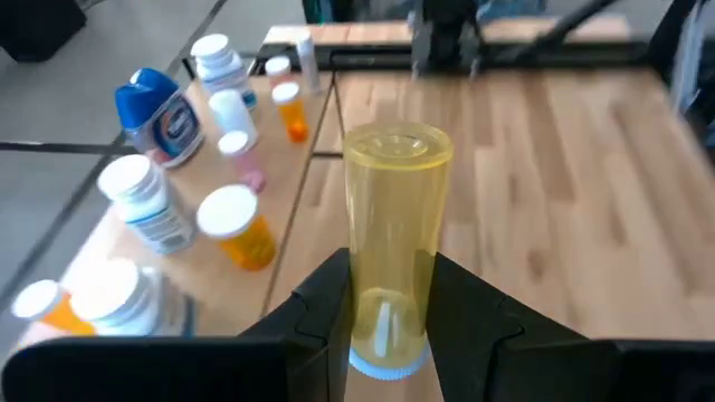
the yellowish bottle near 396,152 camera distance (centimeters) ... 8
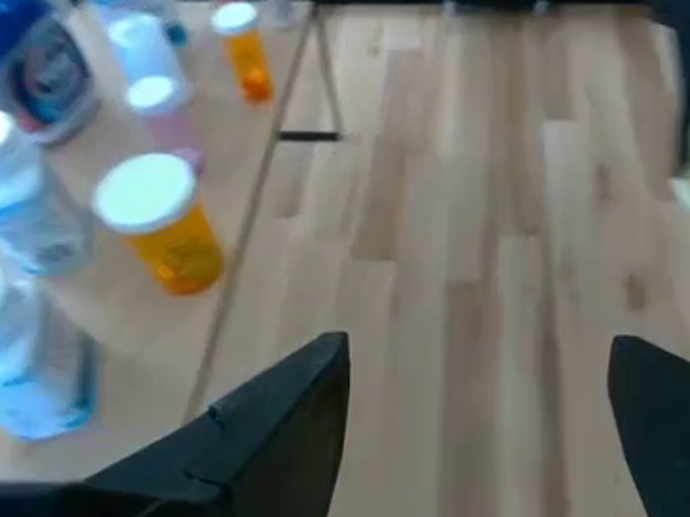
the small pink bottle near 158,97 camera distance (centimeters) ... 34
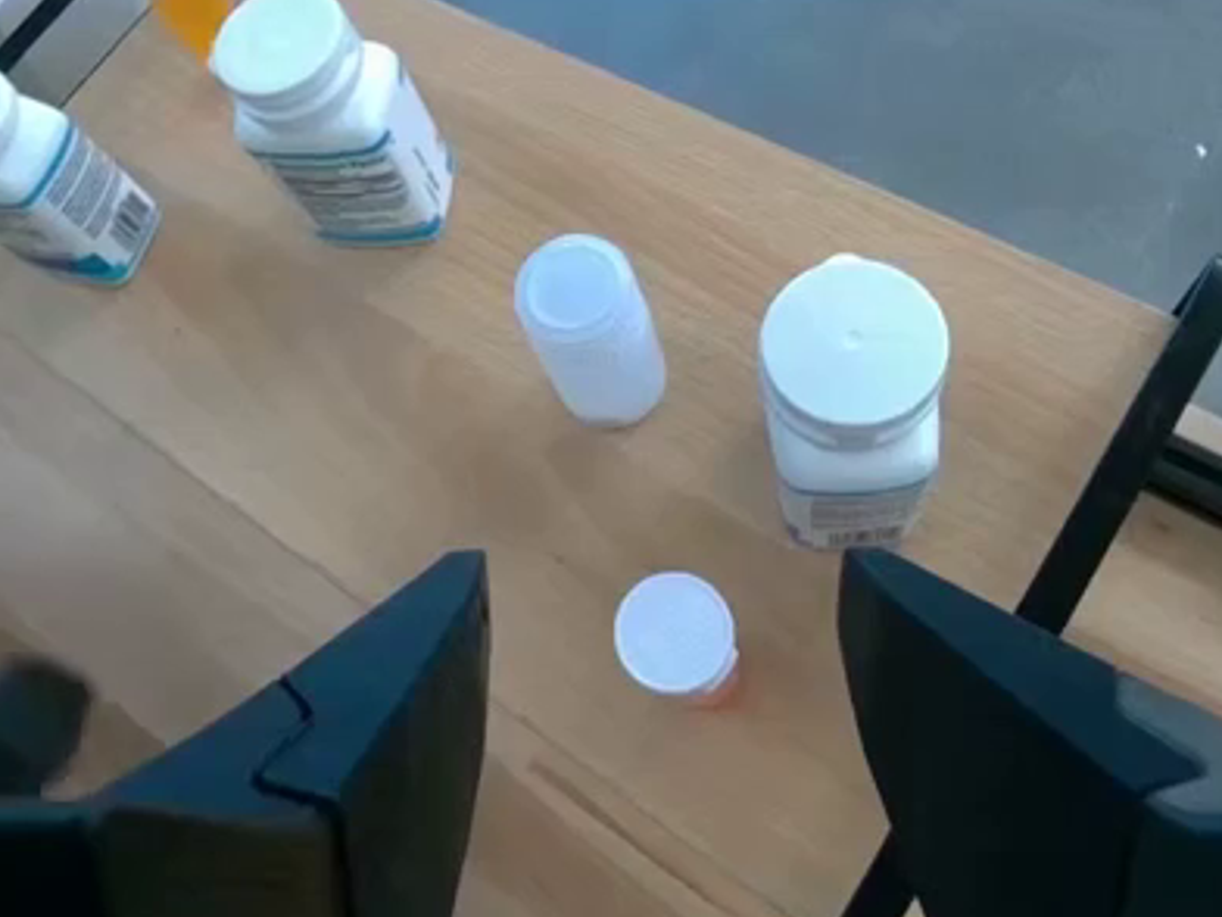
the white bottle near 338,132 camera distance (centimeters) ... 29
